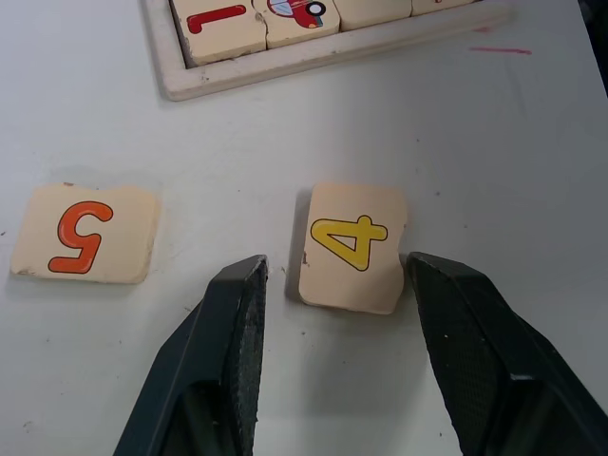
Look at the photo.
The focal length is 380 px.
For point [170, 259] and point [204, 340], which is farther from the camera? Tell me briefly.
Answer:
Point [170, 259] sits farther back.
Camera distance of point [479, 233] in cm? Tell me briefly.
Answer:
I'd say 10.7 centimetres.
Distance from camera to point [311, 147] minus distance to point [100, 405]: what is it in cm? Tell me briefly.
Answer:
About 2.6 centimetres further away.
Say the depth of point [400, 277]. I need it in cm. Tell me briefly.
Answer:
Roughly 10.1 centimetres.
From where this photo was taken, how far away is point [278, 348] in cm? Tell me briefly.
Answer:
Close to 9.5 centimetres.
Find the real distance, not the image one, between point [170, 259] and point [400, 277]. I need it in cm. Tell me briefly.
Answer:
About 6.3 centimetres, straight-line.
